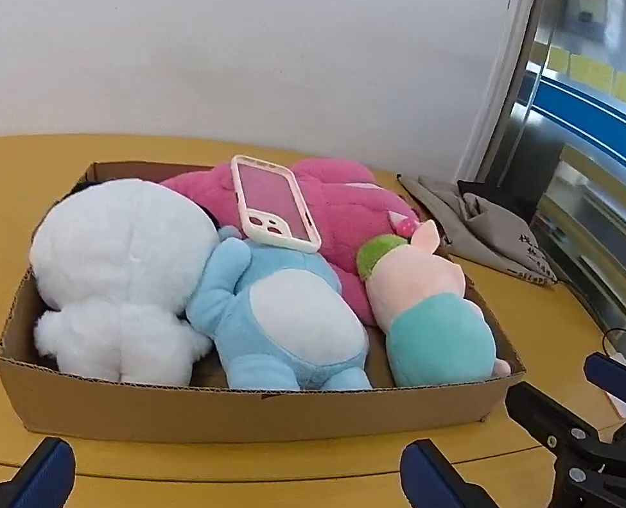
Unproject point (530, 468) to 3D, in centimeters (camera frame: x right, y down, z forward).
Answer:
(25.4, 21.5, 34.1)

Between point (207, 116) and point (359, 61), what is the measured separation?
0.385 m

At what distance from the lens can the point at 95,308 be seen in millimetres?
246

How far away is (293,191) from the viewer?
0.439m

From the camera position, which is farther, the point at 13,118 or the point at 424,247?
the point at 13,118

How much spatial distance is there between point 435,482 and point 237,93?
35.31 inches

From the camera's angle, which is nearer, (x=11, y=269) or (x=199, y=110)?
(x=11, y=269)

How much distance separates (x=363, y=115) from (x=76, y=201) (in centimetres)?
81.6

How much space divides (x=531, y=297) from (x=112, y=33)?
1.012m

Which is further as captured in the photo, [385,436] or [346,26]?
[346,26]

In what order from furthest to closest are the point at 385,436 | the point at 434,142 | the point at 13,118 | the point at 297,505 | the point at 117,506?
the point at 434,142, the point at 13,118, the point at 385,436, the point at 297,505, the point at 117,506

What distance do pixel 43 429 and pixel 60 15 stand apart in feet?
2.787

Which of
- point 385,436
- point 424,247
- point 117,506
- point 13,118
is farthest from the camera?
point 13,118

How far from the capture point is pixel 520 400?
0.158 metres

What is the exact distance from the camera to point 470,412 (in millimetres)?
347

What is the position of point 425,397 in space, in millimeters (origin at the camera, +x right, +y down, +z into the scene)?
(93, 109, 291)

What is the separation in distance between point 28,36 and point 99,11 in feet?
0.563

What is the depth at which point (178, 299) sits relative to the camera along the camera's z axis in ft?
0.927

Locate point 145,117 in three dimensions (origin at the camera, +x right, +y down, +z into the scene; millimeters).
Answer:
(-367, -332, 818)

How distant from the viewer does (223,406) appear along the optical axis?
232 millimetres

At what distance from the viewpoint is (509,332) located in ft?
1.826

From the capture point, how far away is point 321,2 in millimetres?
772

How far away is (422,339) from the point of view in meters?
0.335
